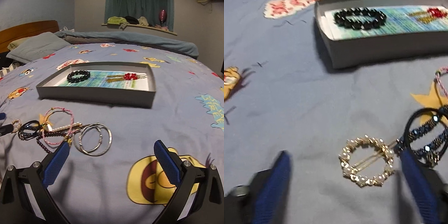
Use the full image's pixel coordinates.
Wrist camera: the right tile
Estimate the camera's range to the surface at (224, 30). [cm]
~31.0 centimetres
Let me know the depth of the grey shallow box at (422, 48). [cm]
~19.7 centimetres
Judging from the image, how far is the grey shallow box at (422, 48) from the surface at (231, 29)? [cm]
~34.3 centimetres
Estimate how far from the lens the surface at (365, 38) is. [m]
~0.179 metres
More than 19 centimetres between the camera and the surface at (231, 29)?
Yes
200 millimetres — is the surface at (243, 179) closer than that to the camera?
Yes
